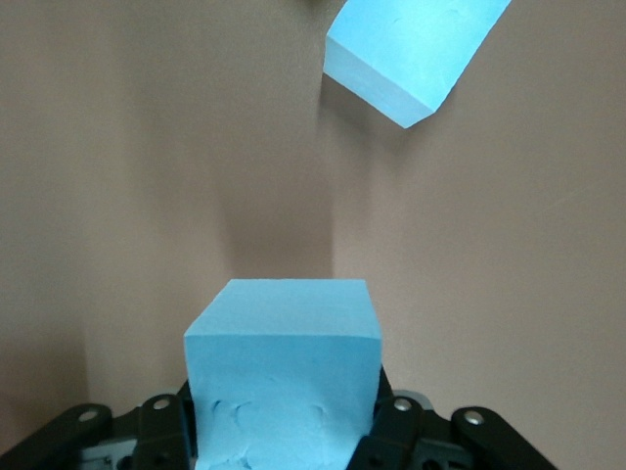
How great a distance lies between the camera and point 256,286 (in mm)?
160

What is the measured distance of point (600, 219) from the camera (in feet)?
0.789

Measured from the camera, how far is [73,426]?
0.102 m

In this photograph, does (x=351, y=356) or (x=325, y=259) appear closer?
(x=351, y=356)

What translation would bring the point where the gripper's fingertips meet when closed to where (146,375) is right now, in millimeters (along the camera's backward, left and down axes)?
(-90, 104, 30)

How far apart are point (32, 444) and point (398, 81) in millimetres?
181

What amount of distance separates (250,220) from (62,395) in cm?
17.8

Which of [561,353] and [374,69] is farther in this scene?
[561,353]

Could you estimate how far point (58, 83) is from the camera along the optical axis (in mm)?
225

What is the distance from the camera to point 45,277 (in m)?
0.243

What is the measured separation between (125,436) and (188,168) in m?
0.163

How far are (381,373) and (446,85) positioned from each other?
128mm

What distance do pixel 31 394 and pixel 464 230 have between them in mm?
308

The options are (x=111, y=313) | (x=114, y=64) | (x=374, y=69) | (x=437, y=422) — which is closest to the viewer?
(x=437, y=422)

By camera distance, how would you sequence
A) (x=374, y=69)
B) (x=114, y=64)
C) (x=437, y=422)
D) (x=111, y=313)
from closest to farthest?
(x=437, y=422)
(x=374, y=69)
(x=114, y=64)
(x=111, y=313)

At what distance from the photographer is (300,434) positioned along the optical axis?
119 millimetres

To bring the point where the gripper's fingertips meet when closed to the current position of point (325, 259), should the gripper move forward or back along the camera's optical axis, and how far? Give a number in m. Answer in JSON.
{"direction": "forward", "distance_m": 0.079}

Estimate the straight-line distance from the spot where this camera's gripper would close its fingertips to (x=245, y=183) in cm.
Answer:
12.4

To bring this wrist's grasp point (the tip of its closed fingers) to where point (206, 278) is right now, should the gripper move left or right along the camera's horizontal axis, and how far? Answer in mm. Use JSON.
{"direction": "left", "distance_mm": 60}

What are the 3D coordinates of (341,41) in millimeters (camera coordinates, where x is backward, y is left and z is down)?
(-168, -11, -88)

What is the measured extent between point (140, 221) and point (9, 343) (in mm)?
123

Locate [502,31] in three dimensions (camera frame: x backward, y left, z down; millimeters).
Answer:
(-223, -110, -123)

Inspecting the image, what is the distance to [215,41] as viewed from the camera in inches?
8.75

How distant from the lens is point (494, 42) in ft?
0.734

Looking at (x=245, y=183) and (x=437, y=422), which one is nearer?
(x=437, y=422)

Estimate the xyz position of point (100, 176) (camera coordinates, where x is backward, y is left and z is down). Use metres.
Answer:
(-0.233, 0.134, -0.039)

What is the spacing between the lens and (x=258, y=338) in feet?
0.370
